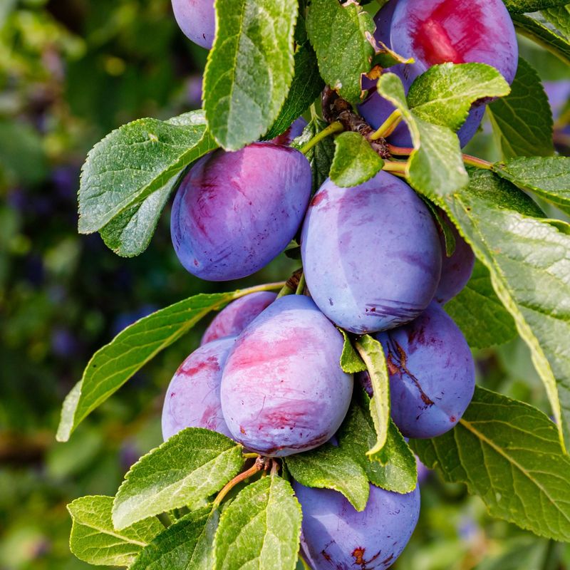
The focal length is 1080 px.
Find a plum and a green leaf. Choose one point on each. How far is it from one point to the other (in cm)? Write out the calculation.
Plum: at (370, 254), depth ≈ 28.7 cm
Green leaf: at (137, 352), depth ≈ 34.8 cm
Offset across the image ≈ 7.6 cm
Depth offset = 34.8 − 28.7 = 6.1 cm
Straight-line distance = √(offset across the image² + depth offset²) = √(7.6² + 6.1²) = 9.7 cm
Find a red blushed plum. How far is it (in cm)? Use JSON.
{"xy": [286, 380], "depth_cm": 28.8}
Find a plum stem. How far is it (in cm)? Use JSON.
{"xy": [239, 480], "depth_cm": 30.7}
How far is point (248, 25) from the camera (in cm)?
28.4
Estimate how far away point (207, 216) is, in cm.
30.2
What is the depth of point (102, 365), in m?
0.339
